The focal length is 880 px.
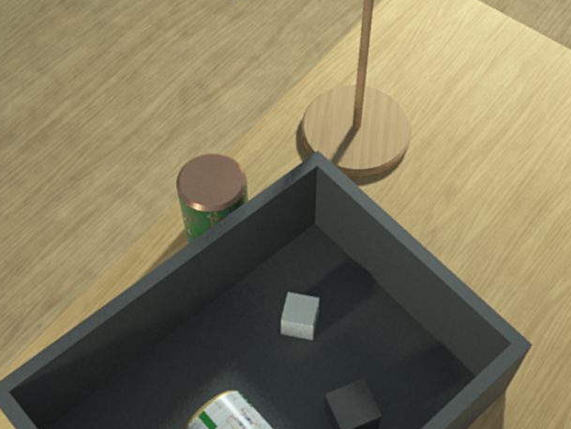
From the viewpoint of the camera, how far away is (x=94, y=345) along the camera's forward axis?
2.786ft

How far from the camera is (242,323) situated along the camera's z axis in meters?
0.956

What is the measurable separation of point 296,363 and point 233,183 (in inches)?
7.95

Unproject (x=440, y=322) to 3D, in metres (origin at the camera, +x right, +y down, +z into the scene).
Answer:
(0.162, 0.113, 0.911)

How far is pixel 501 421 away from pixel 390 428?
0.116 meters

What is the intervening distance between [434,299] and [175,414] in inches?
11.40

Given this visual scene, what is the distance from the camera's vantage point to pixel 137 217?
6.379 feet

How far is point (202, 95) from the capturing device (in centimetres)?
212.5

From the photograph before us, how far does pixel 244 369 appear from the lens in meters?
0.928

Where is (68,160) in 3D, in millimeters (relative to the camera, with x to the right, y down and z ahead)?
(-492, -124, 2027)

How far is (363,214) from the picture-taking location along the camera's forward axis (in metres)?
0.904

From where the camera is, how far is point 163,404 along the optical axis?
0.909 m

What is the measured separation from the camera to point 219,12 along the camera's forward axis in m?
2.270

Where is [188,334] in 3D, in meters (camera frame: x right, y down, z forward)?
(-0.104, 0.129, 0.950)

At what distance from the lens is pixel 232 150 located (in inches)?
42.60
